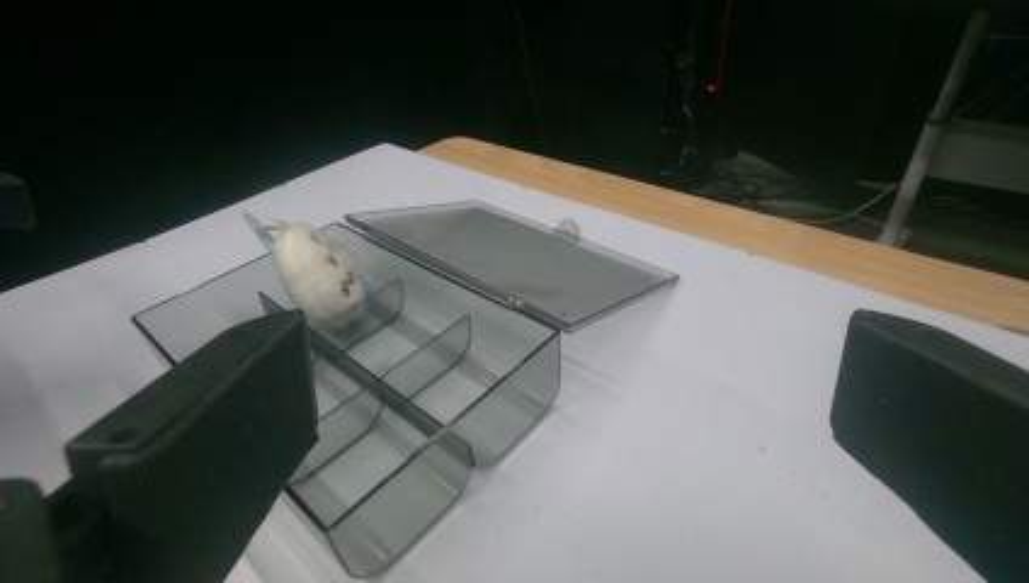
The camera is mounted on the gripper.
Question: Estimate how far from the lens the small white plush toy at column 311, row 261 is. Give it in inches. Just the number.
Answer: 11.3

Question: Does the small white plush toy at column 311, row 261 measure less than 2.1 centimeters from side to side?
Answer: no

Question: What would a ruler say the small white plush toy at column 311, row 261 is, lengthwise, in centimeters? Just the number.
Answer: 5.9

